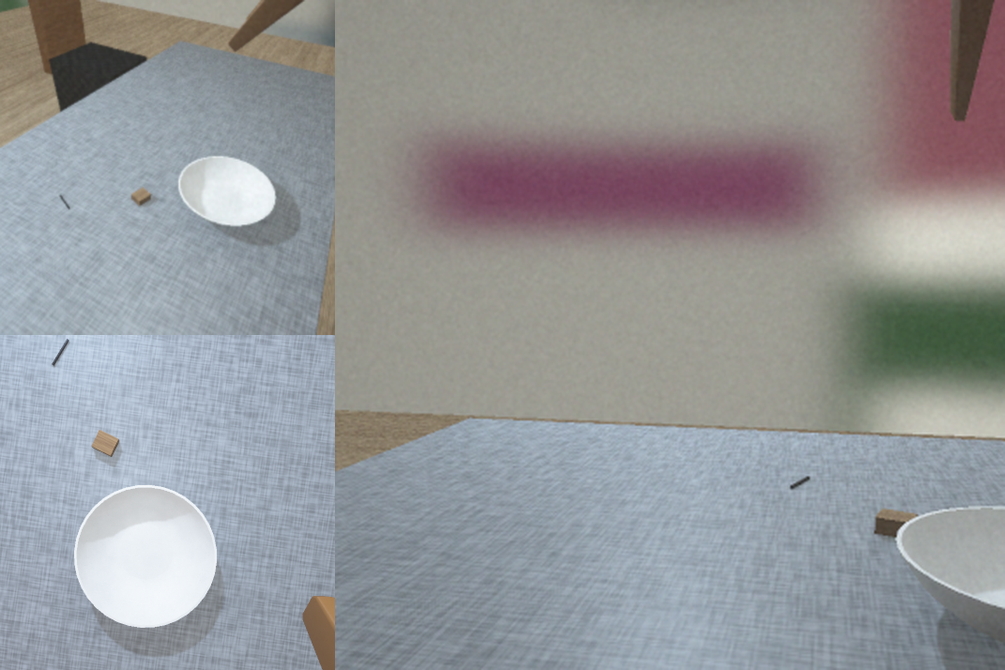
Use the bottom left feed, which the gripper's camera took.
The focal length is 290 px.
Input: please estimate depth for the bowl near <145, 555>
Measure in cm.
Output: It's roughly 41.3 cm from the lens.
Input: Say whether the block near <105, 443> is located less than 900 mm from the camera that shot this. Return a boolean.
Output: True
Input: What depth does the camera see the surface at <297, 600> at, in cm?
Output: Its depth is about 43.1 cm.
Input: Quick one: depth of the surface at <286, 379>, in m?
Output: I'd say 0.435 m.
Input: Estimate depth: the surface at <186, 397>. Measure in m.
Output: Around 0.425 m.
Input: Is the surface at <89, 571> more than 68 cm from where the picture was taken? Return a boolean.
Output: False
